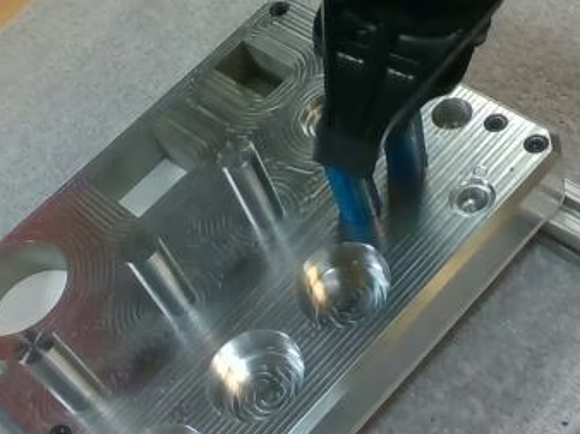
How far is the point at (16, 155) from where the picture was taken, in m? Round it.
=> 0.58
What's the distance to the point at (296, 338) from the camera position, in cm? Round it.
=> 41
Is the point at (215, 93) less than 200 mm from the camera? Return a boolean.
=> false
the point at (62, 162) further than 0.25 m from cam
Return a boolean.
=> true
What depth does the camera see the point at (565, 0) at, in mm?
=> 543
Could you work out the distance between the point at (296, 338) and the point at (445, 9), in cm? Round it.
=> 15
